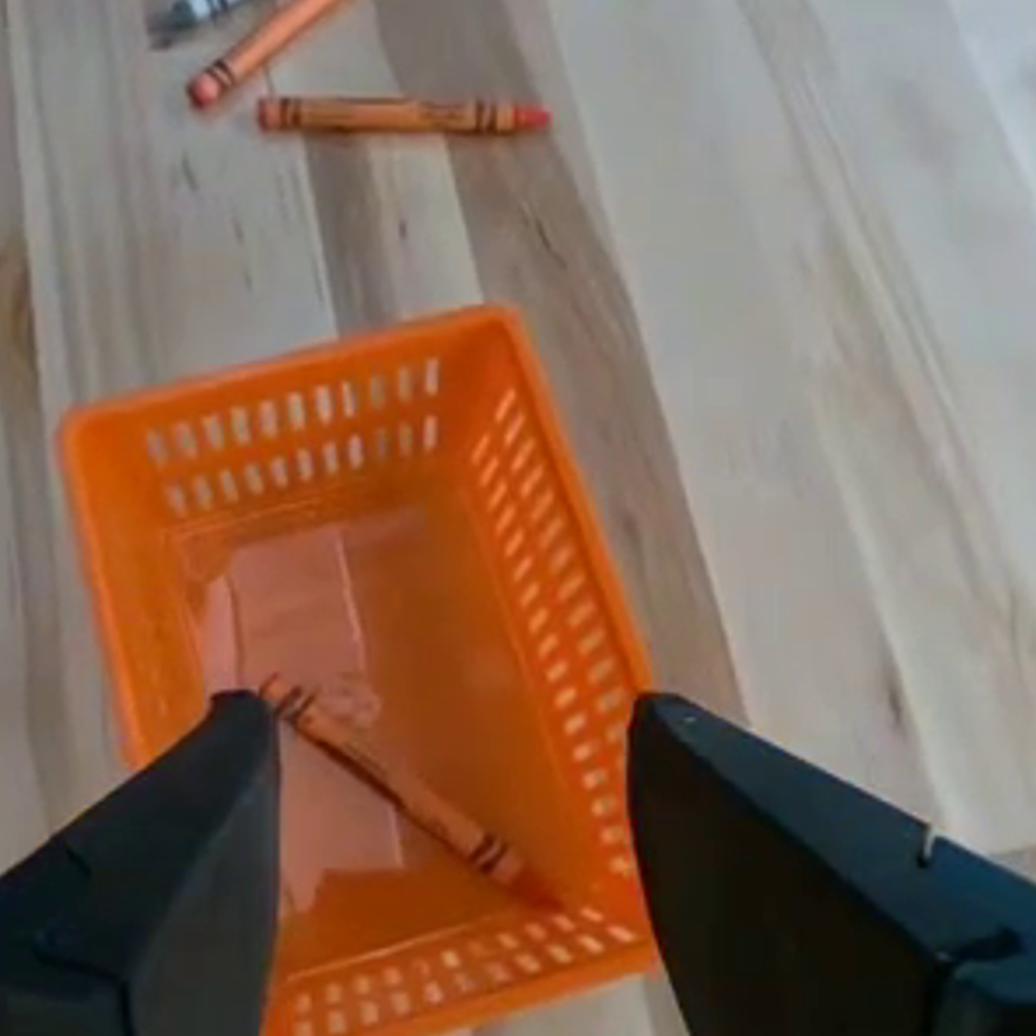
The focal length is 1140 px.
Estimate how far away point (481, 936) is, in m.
0.276
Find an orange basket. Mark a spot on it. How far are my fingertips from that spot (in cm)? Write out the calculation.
Where the fingertips would meet: pixel (476, 740), depth ≈ 10.9 cm
Orange basket: pixel (134, 491), depth ≈ 28.7 cm
Ahead = object depth - fingertip depth = 28.7 - 10.9 = 17.8 cm
Right of the fingertips ≈ -6.9 cm
Down from the fingertips ≈ -3.3 cm
Straight-line distance = √(ahead² + right² + down²) = √(17.8² + (-6.9)² + (-3.3)²) = 19.4 cm
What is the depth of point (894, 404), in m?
0.329
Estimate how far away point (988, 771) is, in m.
0.296
